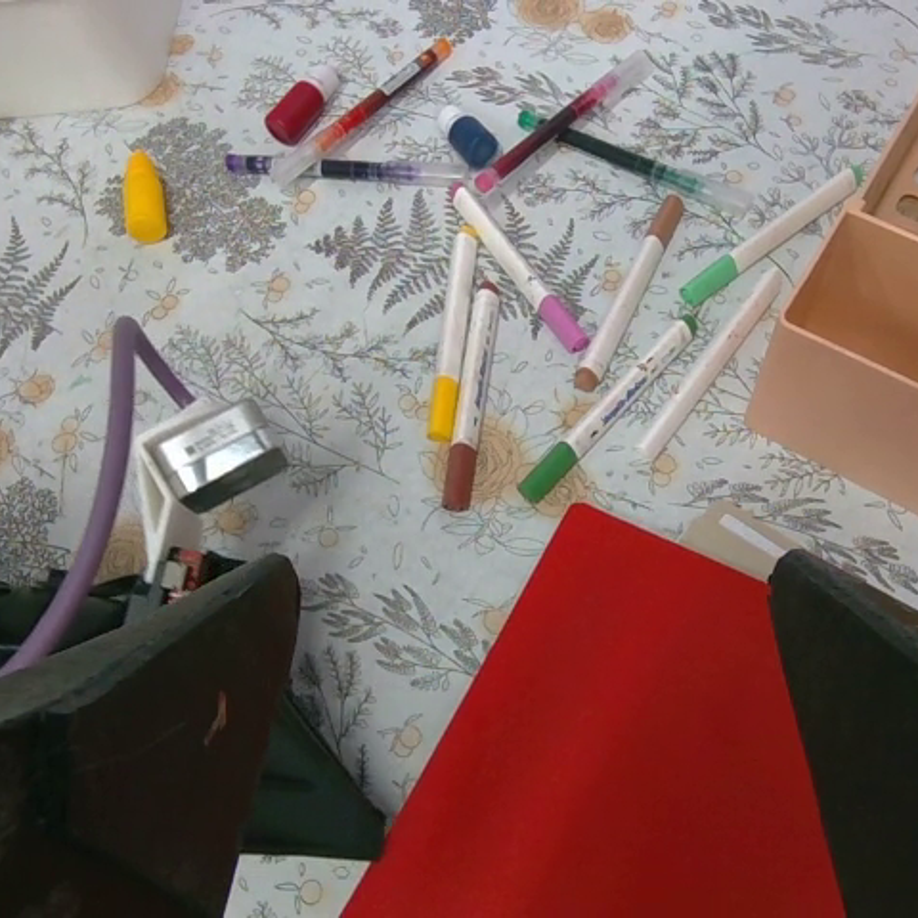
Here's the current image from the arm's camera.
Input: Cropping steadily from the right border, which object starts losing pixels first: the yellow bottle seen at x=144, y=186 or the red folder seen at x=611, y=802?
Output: the red folder
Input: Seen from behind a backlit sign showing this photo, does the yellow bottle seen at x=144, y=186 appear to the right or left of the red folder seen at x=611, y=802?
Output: right
